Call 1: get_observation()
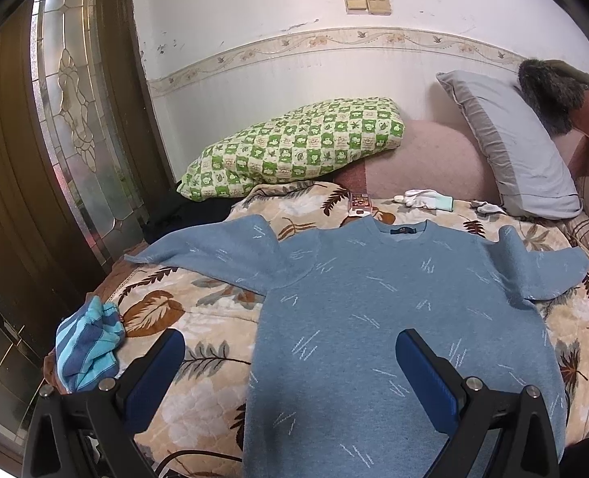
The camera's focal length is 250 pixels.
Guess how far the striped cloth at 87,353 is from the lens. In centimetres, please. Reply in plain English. Around 26.2 cm.
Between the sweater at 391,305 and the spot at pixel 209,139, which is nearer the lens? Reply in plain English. the sweater at 391,305
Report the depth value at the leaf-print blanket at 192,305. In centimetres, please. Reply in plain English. 41.3 cm or so.
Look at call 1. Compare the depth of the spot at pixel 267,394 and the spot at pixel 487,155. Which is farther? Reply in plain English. The spot at pixel 487,155.
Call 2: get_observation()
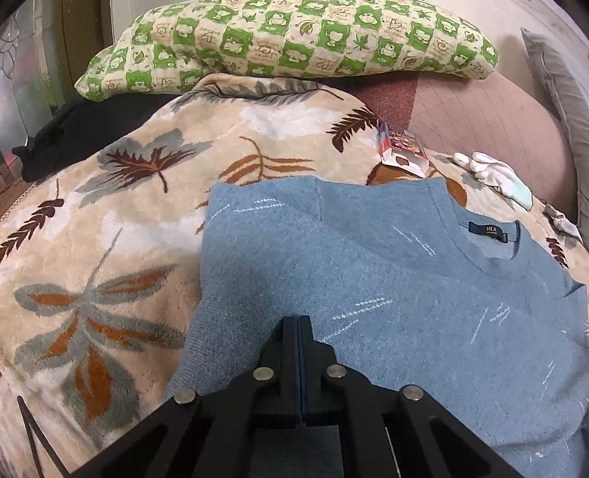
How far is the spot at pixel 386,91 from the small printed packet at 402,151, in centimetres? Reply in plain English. The distance is about 13.7 cm.
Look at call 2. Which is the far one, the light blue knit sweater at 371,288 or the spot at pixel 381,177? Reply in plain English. The spot at pixel 381,177 is more distant.
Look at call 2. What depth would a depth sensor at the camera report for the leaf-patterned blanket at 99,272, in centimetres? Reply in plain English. It's 14.1 cm away.
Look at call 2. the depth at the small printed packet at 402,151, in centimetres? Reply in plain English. It's about 29.0 cm away.
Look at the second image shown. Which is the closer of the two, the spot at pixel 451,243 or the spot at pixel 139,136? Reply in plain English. That's the spot at pixel 451,243.
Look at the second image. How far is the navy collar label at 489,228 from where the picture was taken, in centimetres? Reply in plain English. The navy collar label at 489,228 sits about 21.0 cm away.
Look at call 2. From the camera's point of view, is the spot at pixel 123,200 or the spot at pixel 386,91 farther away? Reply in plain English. That's the spot at pixel 386,91.
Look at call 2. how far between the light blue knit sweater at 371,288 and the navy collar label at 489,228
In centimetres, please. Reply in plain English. It's about 18.2 cm.
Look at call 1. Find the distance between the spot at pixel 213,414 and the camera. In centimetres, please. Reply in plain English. Maybe 24.8 cm.
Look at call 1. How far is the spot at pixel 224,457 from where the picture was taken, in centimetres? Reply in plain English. The depth is 20.3 cm.
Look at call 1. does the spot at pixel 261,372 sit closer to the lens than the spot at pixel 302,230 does Yes
